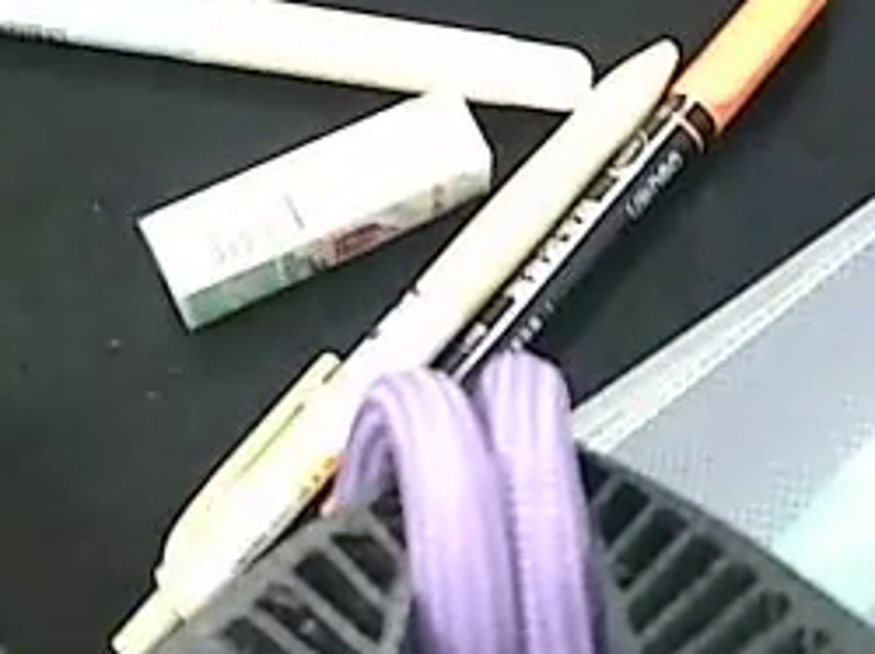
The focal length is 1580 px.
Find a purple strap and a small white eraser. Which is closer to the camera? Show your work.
Purple strap: pixel (491, 473), depth: about 12.3 cm
Small white eraser: pixel (250, 236), depth: about 27.0 cm
Depths: 12.3 < 27.0
Closer to the camera: purple strap
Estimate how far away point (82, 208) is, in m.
0.28
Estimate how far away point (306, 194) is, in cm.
27.4
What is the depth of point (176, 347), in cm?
27.7
